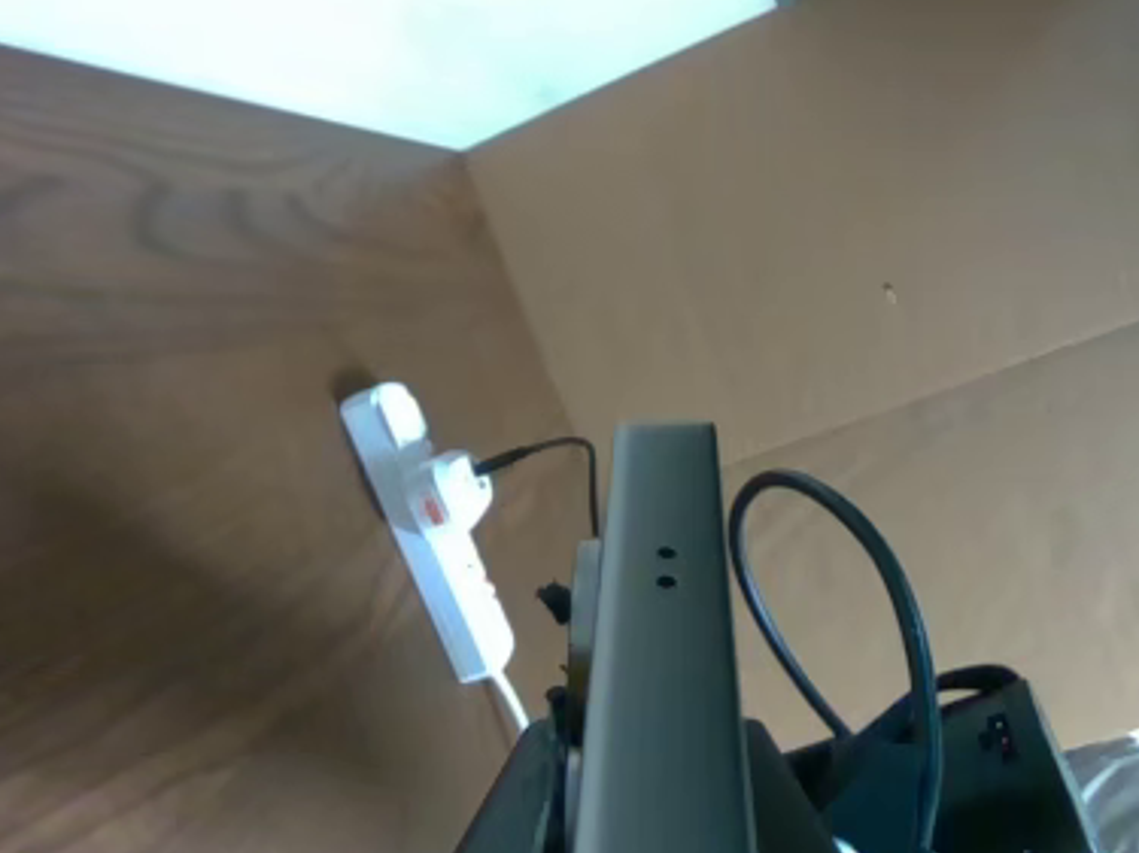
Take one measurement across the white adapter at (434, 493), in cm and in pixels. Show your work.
Physical size ≈ 20.3 cm
Endpoints: (385, 384), (507, 656)
Apparent size = √((507 - 385)² + (656 - 384)²) = 298 px
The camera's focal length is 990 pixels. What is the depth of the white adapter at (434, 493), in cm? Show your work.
Distance = focal length · physical size / apparent size = 990 · 20.3 / 298 = 67.4 cm
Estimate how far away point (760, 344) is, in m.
1.005
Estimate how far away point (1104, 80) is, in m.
0.899
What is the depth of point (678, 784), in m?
0.077
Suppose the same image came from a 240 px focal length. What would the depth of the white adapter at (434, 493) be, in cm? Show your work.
Distance = focal length · physical size / apparent size = 240 · 20.3 / 298 = 16.3 cm
